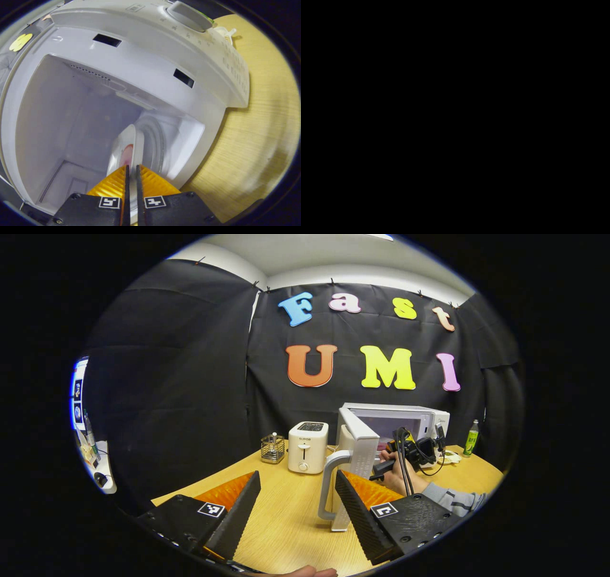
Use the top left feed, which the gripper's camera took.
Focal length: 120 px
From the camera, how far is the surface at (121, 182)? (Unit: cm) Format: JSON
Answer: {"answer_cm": 8.9}
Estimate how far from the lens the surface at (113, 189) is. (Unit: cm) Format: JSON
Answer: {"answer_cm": 7.4}
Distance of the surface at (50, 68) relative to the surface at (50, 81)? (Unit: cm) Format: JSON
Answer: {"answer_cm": 2.7}
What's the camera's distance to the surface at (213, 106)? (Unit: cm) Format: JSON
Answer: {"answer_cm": 13.9}
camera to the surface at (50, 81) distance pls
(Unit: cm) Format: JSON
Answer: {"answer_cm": 11.5}
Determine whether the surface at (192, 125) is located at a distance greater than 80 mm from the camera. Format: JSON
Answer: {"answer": true}
